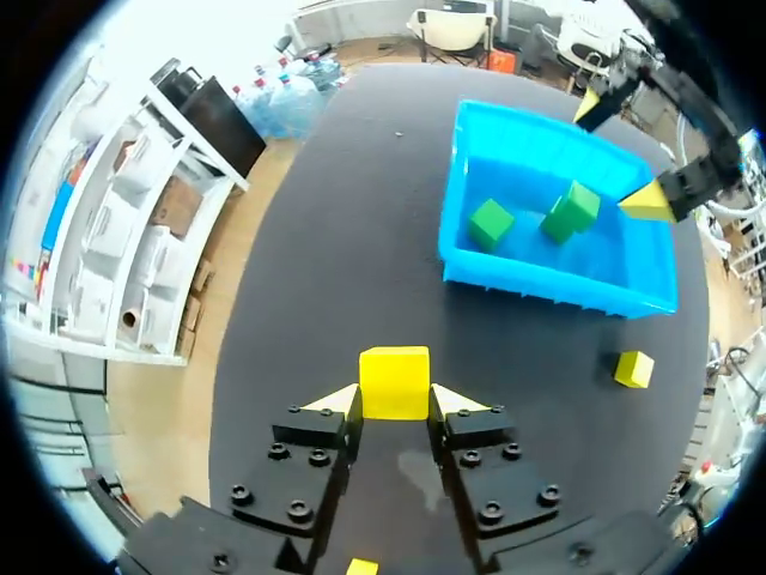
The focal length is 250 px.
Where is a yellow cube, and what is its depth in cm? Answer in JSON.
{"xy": [395, 374], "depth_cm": 10.5}
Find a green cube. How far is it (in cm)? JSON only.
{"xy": [491, 222], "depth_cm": 19.4}
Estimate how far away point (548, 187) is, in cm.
22.3
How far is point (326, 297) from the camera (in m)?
0.23
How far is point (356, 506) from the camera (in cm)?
18.0
